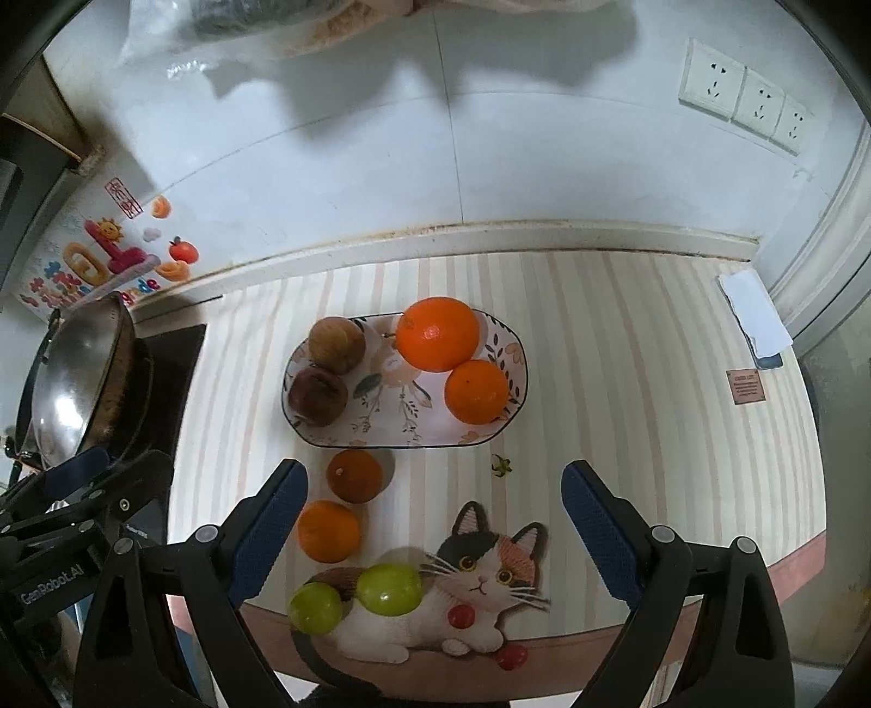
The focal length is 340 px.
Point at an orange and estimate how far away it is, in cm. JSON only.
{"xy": [436, 333], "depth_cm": 31.5}
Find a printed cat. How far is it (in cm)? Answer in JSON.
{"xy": [485, 571], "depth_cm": 28.2}
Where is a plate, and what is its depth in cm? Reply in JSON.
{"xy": [394, 407], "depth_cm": 36.2}
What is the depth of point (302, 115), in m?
0.260
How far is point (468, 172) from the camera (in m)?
0.345
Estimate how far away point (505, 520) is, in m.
0.301
